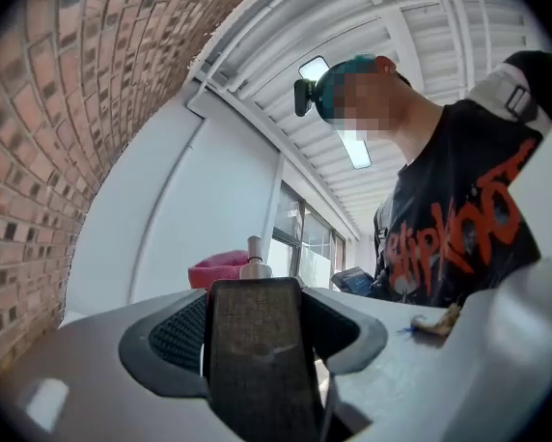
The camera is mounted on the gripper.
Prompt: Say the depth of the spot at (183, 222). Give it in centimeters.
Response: 86.3

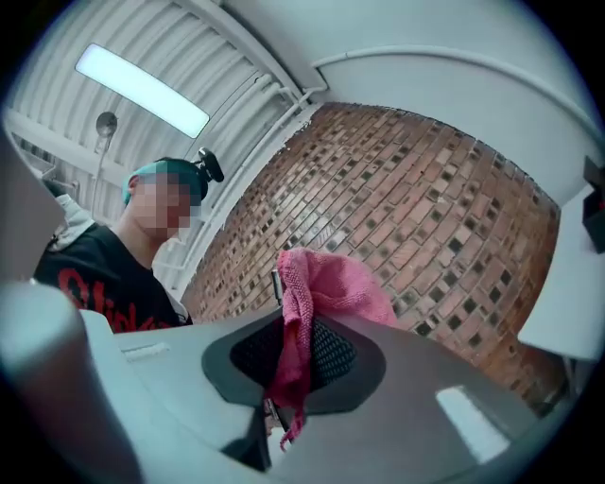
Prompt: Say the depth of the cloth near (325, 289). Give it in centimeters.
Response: 11.0

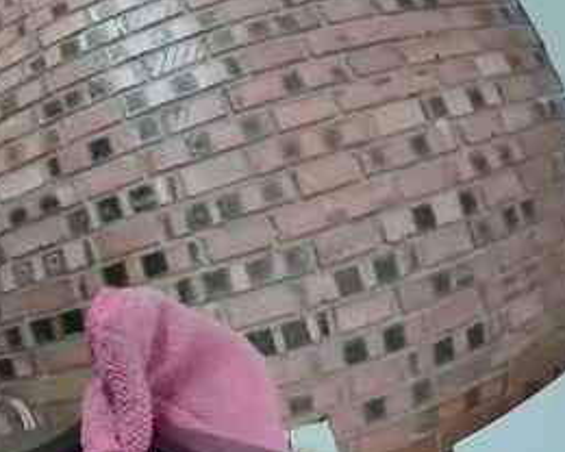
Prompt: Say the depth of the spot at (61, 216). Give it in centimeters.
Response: 50.3

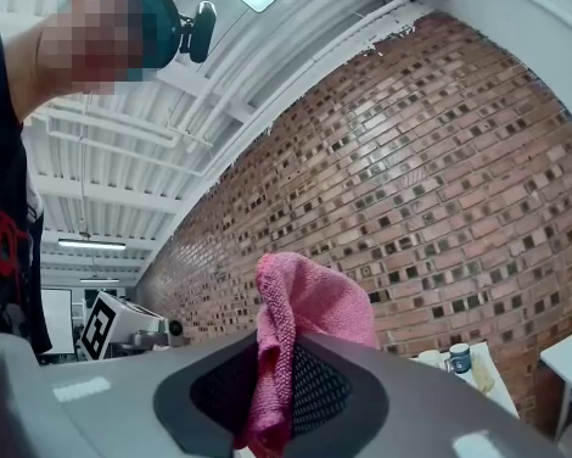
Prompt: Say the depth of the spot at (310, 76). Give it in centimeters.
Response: 107.3

